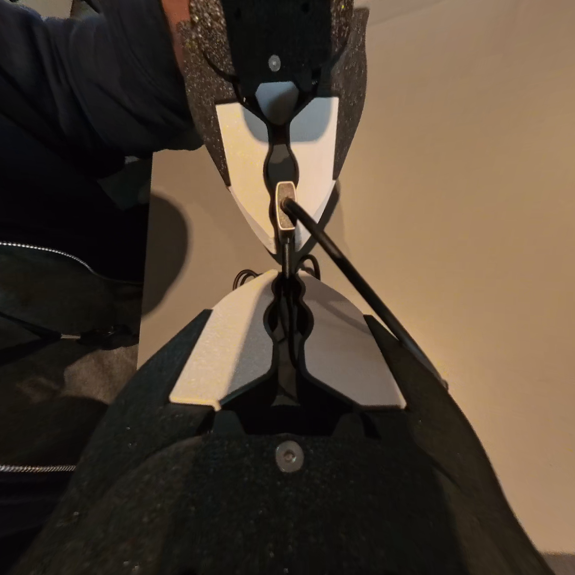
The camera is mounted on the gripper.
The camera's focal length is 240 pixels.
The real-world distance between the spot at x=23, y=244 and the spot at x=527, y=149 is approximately 429 millimeters.
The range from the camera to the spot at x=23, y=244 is 194 millimeters.
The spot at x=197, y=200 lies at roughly 269 millimeters from the camera.
